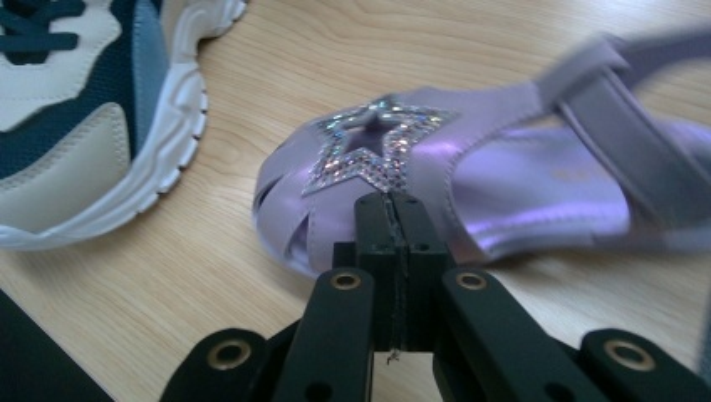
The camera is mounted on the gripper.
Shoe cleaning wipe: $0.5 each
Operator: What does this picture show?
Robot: A black gripper is in front of a light purple sandal with a sparkly star, on a wood-grain surface next to part of a teal and white sneaker.
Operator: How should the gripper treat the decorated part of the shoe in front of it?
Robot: Grip it gently and avoid scraping the decoration so that nothing comes loose.
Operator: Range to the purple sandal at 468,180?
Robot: 10.4cm
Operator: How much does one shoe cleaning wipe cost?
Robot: One shoe cleaning wipe costs $0.5.
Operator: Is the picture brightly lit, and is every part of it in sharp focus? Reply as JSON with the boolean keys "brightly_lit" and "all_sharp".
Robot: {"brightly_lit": true, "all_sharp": false}
